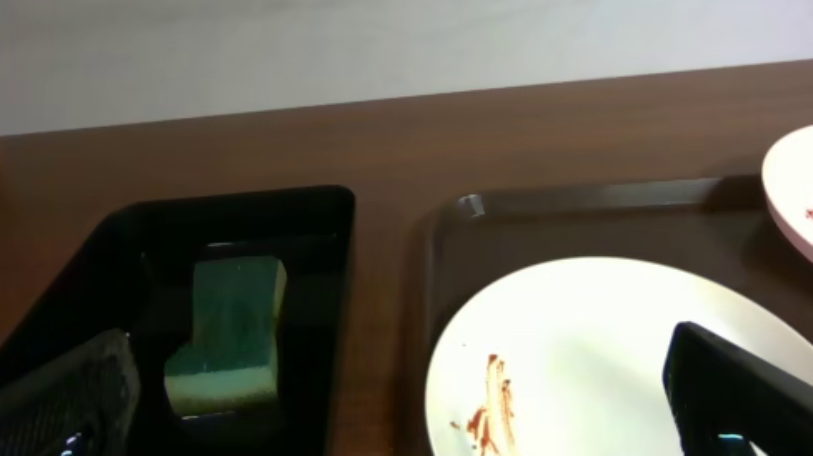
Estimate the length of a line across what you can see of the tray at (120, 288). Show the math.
Real span ≈ 18.0 cm
Edges: (20, 324), (340, 324)
Span in pixels = 340 - 20 = 320 px
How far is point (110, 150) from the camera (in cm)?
59.3
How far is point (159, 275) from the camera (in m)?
0.394
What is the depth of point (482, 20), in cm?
58.6
